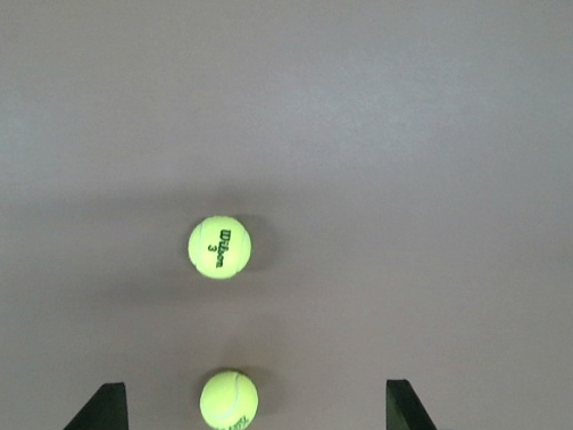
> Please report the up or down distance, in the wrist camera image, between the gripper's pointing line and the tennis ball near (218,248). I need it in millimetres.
Up: 5 mm
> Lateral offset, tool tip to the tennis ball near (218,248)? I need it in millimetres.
Left: 56 mm
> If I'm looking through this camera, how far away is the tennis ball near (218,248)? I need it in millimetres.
456 mm
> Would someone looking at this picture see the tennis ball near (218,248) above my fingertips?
Yes
